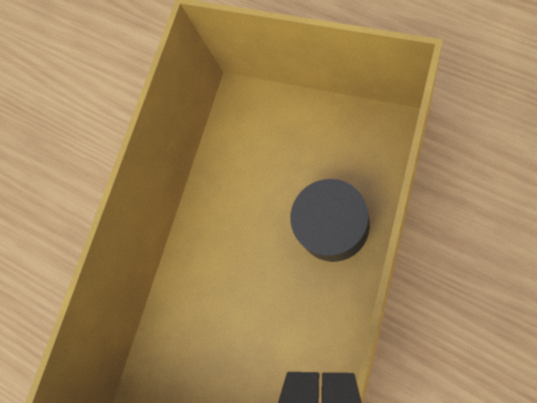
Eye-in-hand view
Q1. What lateral offset do the fingertips have to make up to be aligned with the bin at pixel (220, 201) in centimeters?
A1. Left 5.6 centimetres.

Q2. Quick check: fingertips to the bin, along the approach axis, how far in centimeters?
A2. Roughly 13.4 centimetres.

Q3. How far to the left or right of where the gripper is pointing is the cap in centimeters?
A3. Right 0.3 centimetres.

Q4. Align with the spot at pixel (20, 368): left or right?
A4. Left.

Q5. For alignment with the spot at pixel (287, 185), would you move the gripper left or right?
A5. Left.

Q6. What vertical offset, in the gripper frame, lies between the cap and the gripper's approach axis in centimeters?
A6. Up 0.5 centimetres.

Q7. If we only count the gripper's forward direction, how far is the cap from the fingertips in centimeters?
A7. Roughly 10.1 centimetres.

